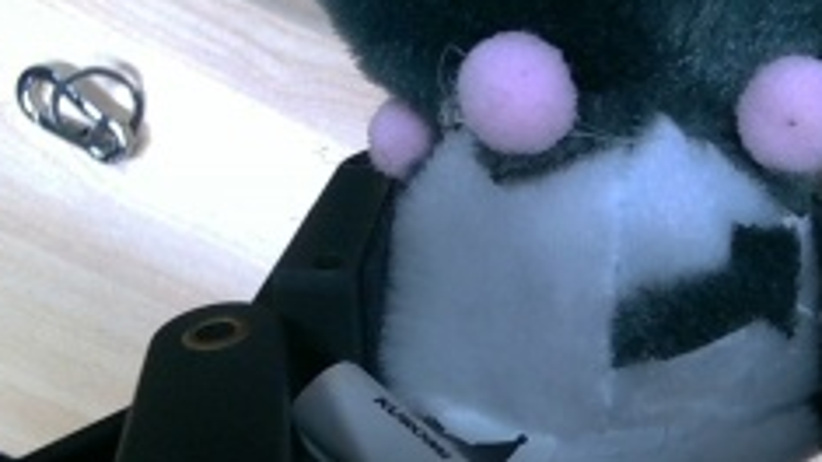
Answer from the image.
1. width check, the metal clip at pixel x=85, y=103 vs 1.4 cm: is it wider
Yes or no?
yes
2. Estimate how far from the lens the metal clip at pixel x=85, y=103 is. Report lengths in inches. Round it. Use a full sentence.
From the viewpoint of this photo, the metal clip at pixel x=85, y=103 is 11 in away.
